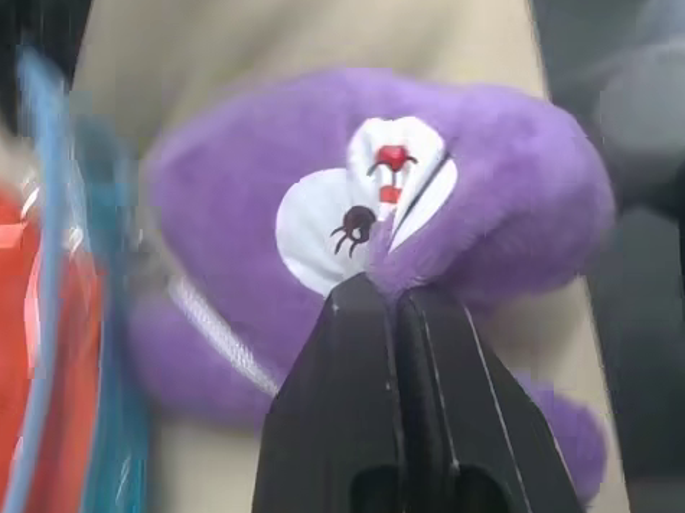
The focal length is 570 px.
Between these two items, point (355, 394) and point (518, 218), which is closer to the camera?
point (355, 394)

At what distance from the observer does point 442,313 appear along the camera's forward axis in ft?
0.252

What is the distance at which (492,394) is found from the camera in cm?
6.5

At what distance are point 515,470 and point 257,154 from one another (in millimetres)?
78

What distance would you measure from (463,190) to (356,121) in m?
0.024

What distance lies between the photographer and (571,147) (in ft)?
0.338

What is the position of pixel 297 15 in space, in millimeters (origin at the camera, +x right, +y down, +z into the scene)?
(-15, -83, 195)

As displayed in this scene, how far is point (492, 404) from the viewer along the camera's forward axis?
2.52 inches

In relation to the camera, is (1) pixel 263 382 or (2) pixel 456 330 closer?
(2) pixel 456 330

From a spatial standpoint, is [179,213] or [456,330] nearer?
[456,330]

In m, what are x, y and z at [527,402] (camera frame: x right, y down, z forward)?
(0.022, 0.018, 0.068)

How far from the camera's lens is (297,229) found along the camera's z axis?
107 mm

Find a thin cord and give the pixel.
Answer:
(219, 333)

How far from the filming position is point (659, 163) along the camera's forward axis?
0.304m

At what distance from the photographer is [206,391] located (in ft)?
0.377

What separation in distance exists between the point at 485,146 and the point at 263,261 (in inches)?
1.81

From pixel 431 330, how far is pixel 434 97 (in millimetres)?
53

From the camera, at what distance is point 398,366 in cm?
7.6
